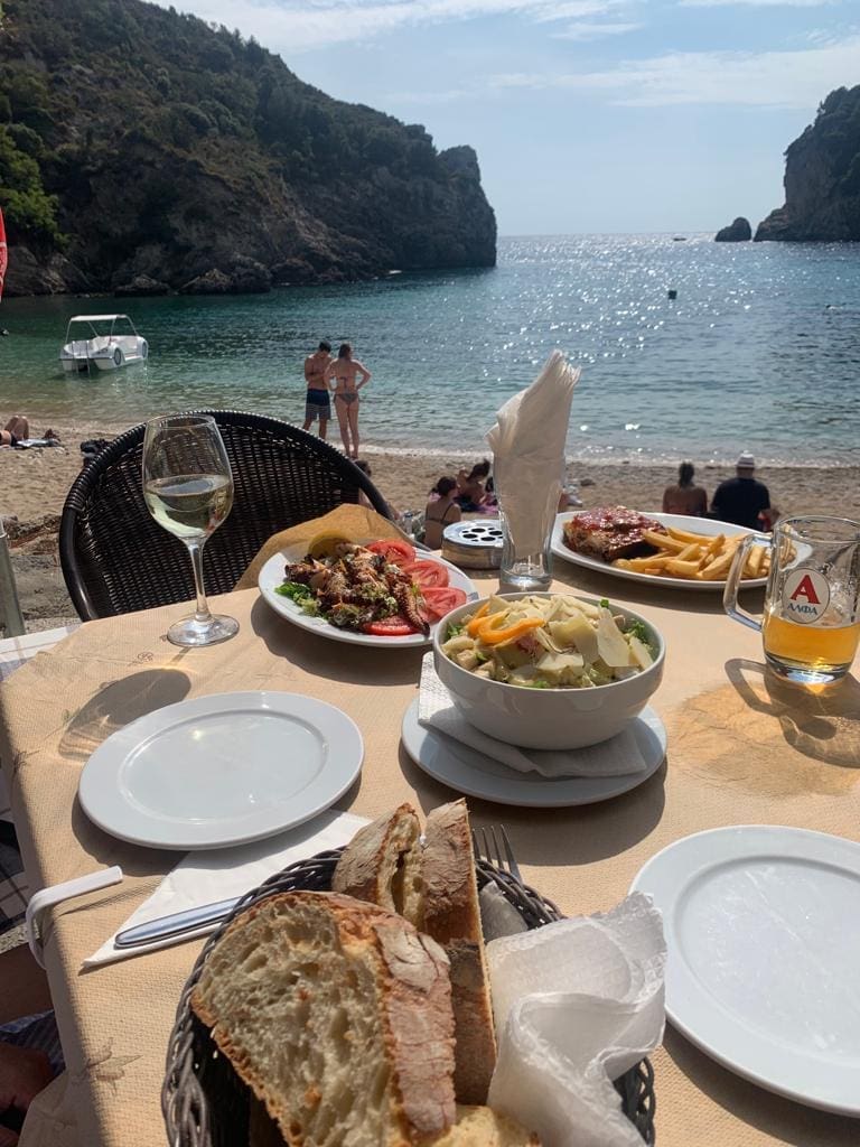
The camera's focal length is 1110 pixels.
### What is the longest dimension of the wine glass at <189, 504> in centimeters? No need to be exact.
20 centimetres.

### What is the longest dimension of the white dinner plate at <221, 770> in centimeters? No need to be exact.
20 centimetres.

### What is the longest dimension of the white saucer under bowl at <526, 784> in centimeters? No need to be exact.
16 centimetres.

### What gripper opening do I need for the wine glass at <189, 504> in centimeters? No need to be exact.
7 centimetres.

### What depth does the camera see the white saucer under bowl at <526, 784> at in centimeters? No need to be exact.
73 centimetres.

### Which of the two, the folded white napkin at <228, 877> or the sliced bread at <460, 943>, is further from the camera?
The folded white napkin.

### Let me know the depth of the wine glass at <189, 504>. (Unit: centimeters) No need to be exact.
94 centimetres.

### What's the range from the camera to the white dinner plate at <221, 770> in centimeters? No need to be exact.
76 centimetres.

